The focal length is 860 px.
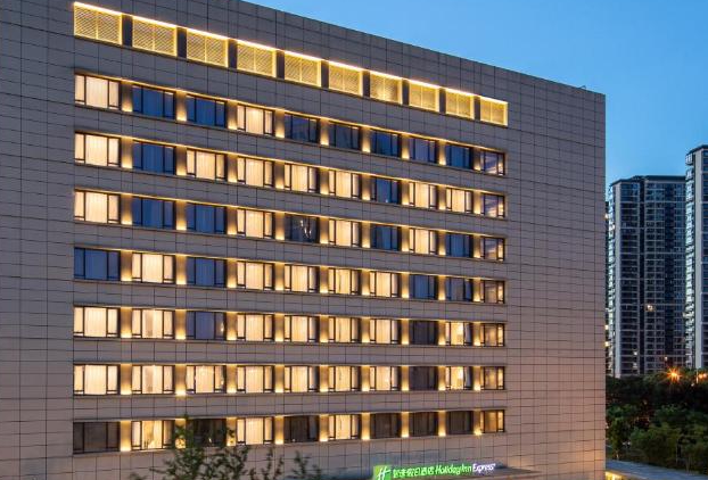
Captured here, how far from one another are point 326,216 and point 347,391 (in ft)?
41.0

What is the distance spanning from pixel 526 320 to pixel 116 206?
110 ft

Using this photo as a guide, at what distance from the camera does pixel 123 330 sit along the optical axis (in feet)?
174

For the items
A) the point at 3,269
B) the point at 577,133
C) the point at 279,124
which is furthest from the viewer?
the point at 577,133

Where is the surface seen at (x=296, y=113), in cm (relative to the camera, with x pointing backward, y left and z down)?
(-5959, 393, -875)

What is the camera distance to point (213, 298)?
55.6 m

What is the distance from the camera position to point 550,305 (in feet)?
232

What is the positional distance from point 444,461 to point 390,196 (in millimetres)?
20355

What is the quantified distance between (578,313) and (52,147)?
144 feet

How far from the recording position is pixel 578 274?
238 ft

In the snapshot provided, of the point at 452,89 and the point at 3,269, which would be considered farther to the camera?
the point at 452,89

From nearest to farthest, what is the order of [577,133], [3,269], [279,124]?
[3,269] → [279,124] → [577,133]

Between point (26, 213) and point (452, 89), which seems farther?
point (452, 89)

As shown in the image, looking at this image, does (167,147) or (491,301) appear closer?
(167,147)

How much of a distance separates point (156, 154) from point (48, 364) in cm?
1423

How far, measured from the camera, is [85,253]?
52237 millimetres

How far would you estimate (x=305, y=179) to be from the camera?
5988cm

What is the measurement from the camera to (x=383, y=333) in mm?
62727

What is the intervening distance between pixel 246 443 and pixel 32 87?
25.5 metres

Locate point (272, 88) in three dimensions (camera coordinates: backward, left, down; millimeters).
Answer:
(-58807, 5497, -10319)

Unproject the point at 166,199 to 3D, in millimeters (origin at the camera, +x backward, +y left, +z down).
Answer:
(-54425, 11690, -2526)

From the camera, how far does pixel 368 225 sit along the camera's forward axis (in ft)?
204

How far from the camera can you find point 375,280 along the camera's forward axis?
205 feet
